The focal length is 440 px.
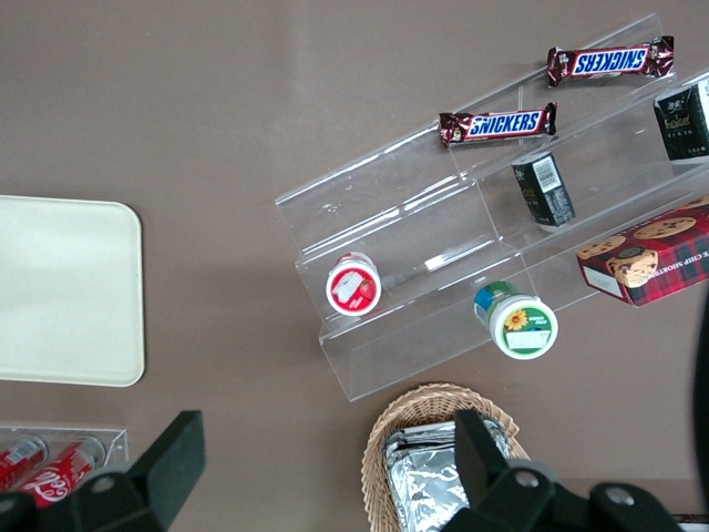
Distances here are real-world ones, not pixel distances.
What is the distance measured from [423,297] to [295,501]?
1.163ft

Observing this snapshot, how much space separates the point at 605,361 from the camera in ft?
1.935

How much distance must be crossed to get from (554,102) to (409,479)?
47.2 centimetres

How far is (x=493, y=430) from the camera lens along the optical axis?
0.562m

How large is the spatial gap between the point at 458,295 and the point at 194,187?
1.198 feet

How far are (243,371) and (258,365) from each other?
24 millimetres

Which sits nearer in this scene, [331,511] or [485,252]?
[485,252]

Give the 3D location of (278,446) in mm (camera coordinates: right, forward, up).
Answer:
(-117, 623, -259)

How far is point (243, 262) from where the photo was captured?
22.72 inches

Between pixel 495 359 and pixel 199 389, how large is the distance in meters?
0.408

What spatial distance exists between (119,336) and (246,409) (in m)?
0.199

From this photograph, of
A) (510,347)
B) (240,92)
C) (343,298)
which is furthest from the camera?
(240,92)

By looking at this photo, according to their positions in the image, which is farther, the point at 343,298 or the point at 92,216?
the point at 92,216

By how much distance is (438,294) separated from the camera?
56.9 cm

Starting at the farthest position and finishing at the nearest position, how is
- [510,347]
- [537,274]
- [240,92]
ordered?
1. [240,92]
2. [537,274]
3. [510,347]

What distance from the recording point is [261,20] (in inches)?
20.63

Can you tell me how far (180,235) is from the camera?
1.884 feet

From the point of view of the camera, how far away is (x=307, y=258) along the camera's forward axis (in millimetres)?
563

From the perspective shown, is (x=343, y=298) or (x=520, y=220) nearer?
(x=343, y=298)

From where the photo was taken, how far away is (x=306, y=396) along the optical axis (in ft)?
2.000

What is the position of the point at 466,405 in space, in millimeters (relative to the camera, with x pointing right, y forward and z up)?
(144, 601, -194)

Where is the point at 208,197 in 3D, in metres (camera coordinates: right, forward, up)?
(-0.195, 0.563, 0.083)

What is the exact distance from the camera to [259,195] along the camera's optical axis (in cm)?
56.0
